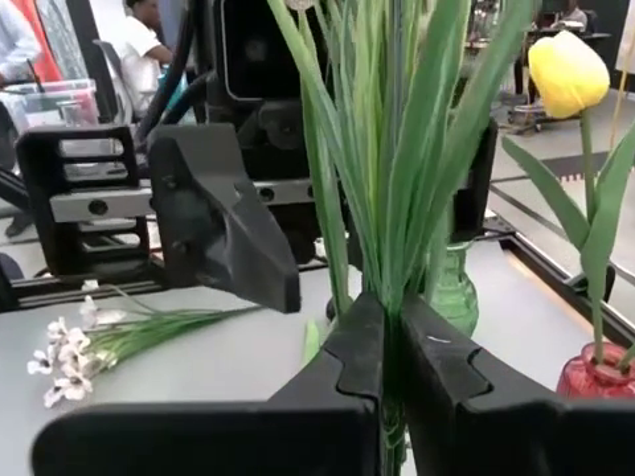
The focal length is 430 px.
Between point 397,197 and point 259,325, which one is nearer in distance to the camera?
point 397,197

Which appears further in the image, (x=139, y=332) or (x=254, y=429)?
(x=139, y=332)

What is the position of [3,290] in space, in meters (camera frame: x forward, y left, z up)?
(0.599, 0.420, -0.070)

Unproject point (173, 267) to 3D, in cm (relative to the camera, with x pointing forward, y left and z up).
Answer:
(16.1, 5.2, -1.1)

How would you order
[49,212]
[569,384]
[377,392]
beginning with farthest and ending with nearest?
[569,384], [49,212], [377,392]

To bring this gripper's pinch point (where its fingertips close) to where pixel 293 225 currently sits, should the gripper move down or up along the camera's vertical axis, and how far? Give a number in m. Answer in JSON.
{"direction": "up", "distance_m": 0.024}

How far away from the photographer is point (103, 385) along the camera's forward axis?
0.473m

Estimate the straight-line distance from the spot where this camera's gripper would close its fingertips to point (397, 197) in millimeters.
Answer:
29

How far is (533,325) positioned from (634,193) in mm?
3239

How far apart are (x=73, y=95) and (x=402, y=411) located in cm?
122.3

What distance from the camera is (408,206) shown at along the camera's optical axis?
102 mm

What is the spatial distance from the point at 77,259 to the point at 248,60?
10.4 centimetres

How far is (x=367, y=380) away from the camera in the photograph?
0.063 metres

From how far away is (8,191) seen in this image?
0.537 metres

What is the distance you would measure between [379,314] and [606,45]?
6.110m

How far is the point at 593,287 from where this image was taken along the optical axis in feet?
0.822

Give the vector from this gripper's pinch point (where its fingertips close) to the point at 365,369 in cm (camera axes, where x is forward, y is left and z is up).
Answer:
(-4.2, 1.1, -0.1)

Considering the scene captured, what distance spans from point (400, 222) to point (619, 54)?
630.5 cm

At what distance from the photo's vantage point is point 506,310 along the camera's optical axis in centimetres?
52.8

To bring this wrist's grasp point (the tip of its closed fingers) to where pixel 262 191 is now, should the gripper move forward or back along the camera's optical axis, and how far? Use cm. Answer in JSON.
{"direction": "forward", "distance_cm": 6.7}

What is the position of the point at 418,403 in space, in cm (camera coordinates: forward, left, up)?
(7.7, -1.9, -3.0)

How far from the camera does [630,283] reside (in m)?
1.992

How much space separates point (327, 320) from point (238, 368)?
0.122 meters

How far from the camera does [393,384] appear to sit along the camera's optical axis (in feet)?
0.301

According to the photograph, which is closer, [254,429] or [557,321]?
[254,429]

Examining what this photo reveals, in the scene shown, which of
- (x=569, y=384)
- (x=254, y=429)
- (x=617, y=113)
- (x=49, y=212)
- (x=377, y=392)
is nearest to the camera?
(x=254, y=429)

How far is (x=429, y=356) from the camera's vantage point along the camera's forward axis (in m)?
0.070
